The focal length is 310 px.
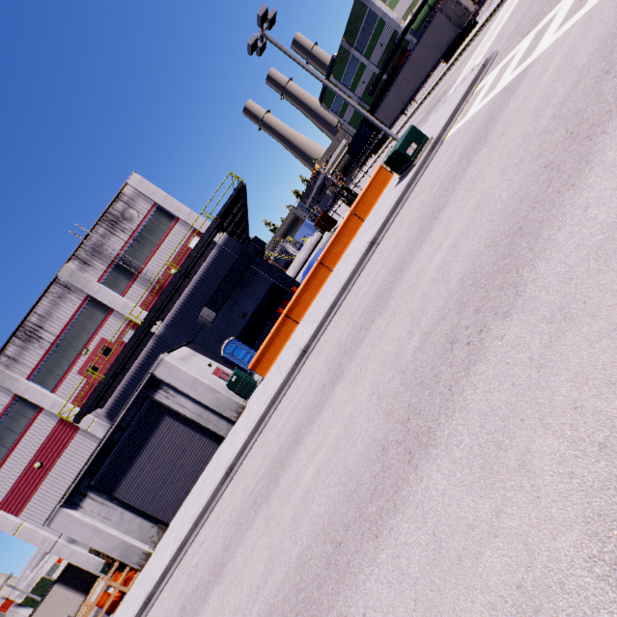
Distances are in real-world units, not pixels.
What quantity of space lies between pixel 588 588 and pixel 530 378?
1576mm

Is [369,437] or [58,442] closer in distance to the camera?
[369,437]

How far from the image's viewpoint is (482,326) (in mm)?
3980

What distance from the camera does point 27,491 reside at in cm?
2100

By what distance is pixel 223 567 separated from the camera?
6901 millimetres

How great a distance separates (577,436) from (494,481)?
76 cm

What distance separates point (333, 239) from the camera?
16.5 metres

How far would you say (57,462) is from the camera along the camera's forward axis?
70.0 ft

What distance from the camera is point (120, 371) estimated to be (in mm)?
20860

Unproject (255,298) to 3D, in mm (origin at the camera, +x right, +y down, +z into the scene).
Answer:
(-4087, -748, 23805)

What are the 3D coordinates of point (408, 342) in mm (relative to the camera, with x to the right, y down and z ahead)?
(1765, 593, 5426)

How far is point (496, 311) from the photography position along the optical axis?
12.8 ft

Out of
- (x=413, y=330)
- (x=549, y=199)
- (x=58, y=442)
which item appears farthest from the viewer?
(x=58, y=442)

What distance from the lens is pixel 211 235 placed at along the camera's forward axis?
71.5 ft

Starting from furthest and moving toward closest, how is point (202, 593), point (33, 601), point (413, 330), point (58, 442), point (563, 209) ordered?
point (33, 601) > point (58, 442) > point (202, 593) > point (413, 330) > point (563, 209)

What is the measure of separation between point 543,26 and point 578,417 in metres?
12.8

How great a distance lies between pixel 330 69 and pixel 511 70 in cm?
6239

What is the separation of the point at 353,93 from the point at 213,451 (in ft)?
221

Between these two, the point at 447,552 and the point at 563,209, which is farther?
the point at 563,209

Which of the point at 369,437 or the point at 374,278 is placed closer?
the point at 369,437

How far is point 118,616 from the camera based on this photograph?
13191mm

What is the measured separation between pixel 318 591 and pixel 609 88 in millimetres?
8038

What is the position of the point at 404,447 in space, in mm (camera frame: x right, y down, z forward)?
(1227, 1783, 3958)
